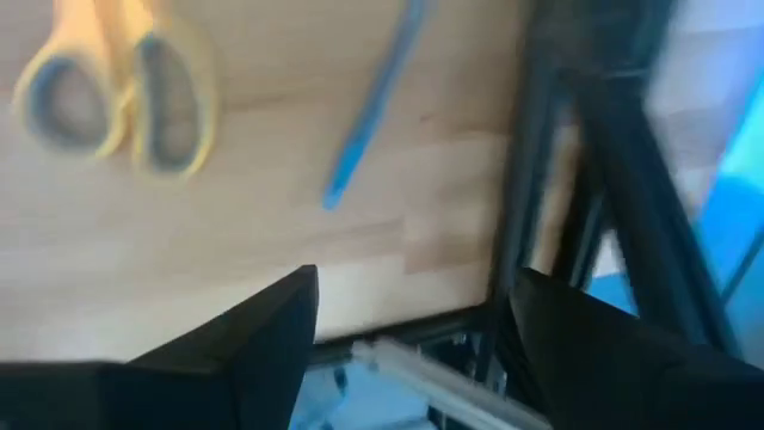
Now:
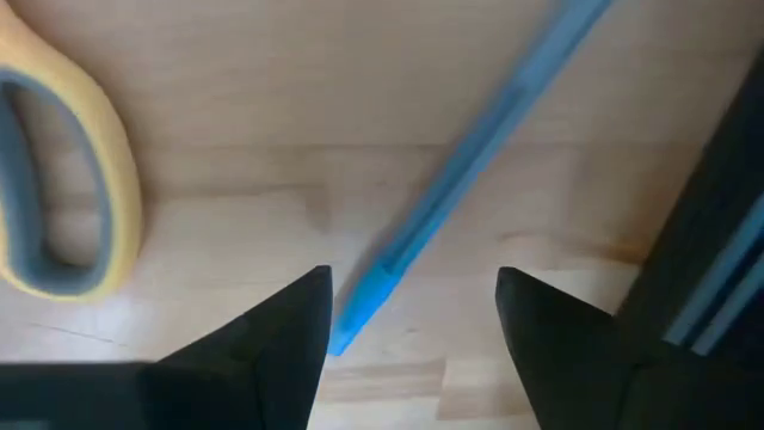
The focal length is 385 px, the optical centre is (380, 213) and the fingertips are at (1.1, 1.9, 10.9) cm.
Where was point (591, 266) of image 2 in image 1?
[478, 137]
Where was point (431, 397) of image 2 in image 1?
[398, 253]
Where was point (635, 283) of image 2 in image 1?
[509, 146]
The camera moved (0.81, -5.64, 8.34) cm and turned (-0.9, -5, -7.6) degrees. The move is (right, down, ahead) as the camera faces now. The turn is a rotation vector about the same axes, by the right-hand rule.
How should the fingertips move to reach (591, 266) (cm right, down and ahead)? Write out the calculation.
In image 1: (478, 137)
Lens distortion: small
With the camera's turn undone = (478, 137) rotated by (0.9, 5, 7.6) degrees = (525, 145)
Disparity in y = 145 - 266 = -121 px
Pixels from centre = 145 - 213 = -68 px
Depth = (focal length · move down - pixels from centre · move ahead) / disparity = (385 · (-5.64) - (-68) · 8.34) / (-121) = (-2171.4 - (-567.12)) / (-121) = -1604.28 / (-121) = 13.3 cm
Right of the camera = (x - centre x) · depth / focal length = (591 - 380) · 13.3 / 385 = 7.3 cm
Down from the camera = (y - centre y) · depth / focal length = (266 - 213) · 13.3 / 385 = 1.8 cm
Offset = (right, down, depth) - fingertips = (7.3, 1.8, 13.3) - (1.1, 1.9, 10.9) = (6.2, -0.1, 2.4) cm
Between the fingers? no
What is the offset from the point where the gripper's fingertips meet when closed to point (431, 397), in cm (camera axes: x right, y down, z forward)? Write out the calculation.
In image 1: (398, 253)
Lens distortion: small
With the camera's turn undone = (398, 253) rotated by (0.9, 5, 7.6) degrees = (427, 251)
Disparity in y = 251 - 397 = -146 px
Pixels from centre = 251 - 213 = 38 px
Depth = (focal length · move down - pixels from centre · move ahead) / disparity = (385 · (-5.64) - 38 · 8.34) / (-146) = (-2171.4 - 316.92) / (-146) = -2488.32 / (-146) = 17.0 cm
Right of the camera = (x - centre x) · depth / focal length = (431 - 380) · 17.0 / 385 = 2.3 cm
Down from the camera = (y - centre y) · depth / focal length = (397 - 213) · 17.0 / 385 = 8.1 cm
Offset = (right, down, depth) - fingertips = (2.3, 8.1, 17.0) - (1.1, 1.9, 10.9) = (1.2, 6.2, 6.1) cm
Between the fingers? no
